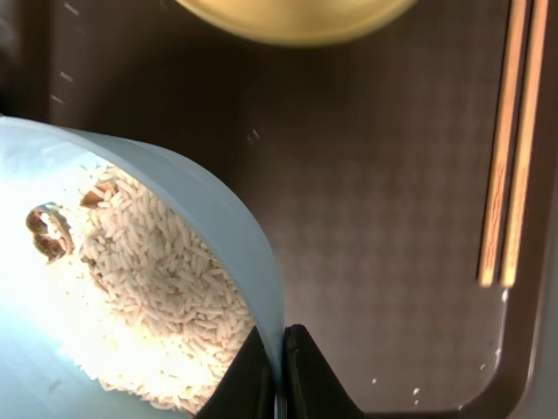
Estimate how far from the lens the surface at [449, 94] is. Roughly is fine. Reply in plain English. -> Maybe 22 cm.
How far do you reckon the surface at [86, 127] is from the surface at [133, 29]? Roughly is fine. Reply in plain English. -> They're about 6 cm apart.
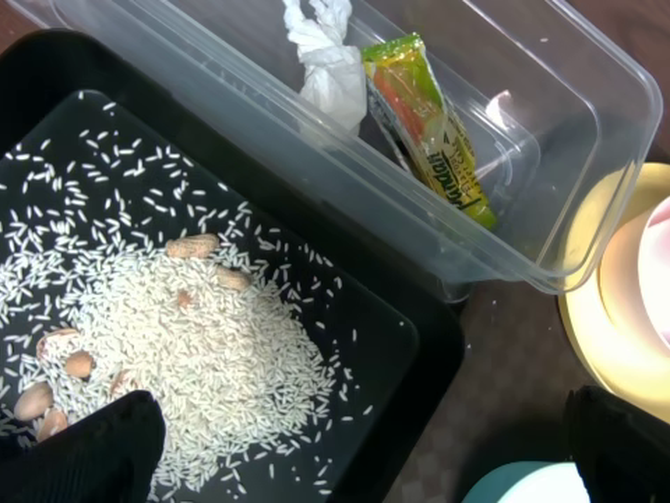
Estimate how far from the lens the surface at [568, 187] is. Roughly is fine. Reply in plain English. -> Maybe 24 cm.
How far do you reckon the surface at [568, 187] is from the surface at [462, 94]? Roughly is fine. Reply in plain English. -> They're about 10 cm apart.
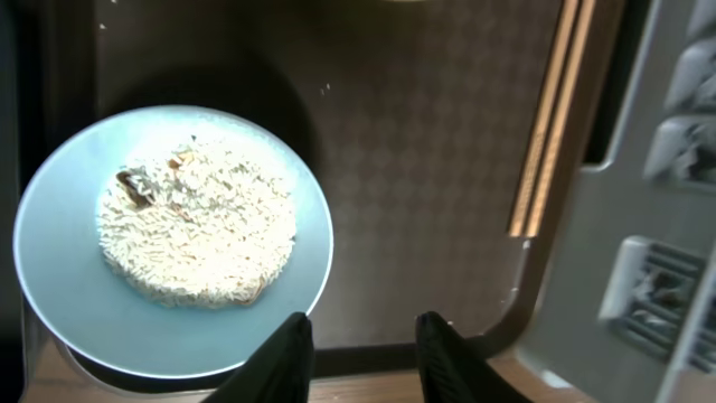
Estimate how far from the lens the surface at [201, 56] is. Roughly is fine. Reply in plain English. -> Maybe 17 cm.
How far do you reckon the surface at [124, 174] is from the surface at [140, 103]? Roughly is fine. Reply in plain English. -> They're about 3 cm apart.
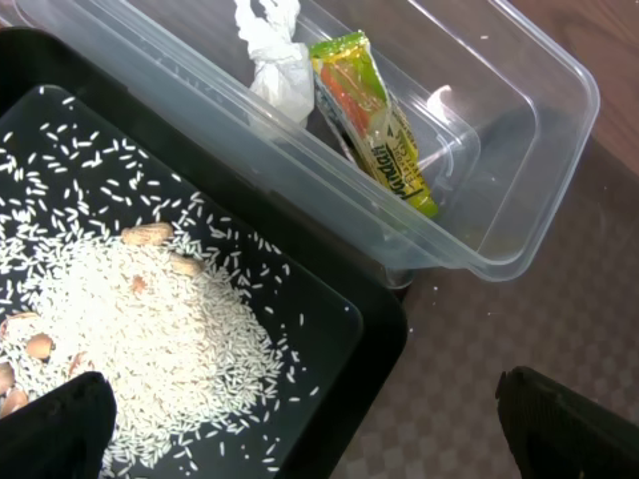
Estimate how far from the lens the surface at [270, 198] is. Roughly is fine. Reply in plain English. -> Maybe 25 cm.
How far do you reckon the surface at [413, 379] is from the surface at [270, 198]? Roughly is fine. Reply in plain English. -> They're about 15 cm apart.
